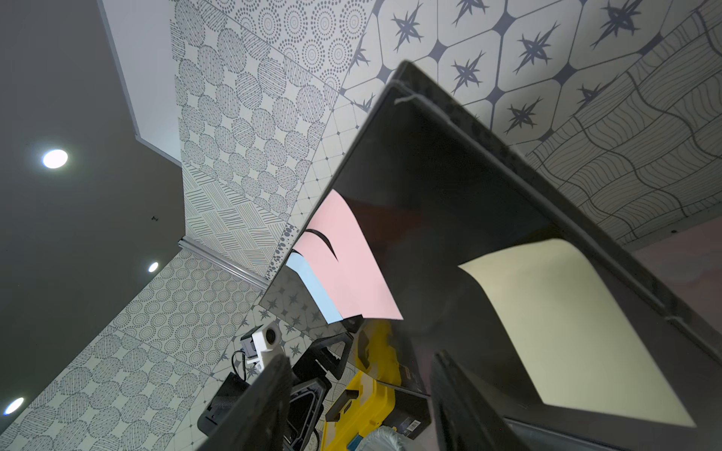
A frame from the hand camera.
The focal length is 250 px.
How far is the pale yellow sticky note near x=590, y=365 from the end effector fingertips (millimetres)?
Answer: 98 mm
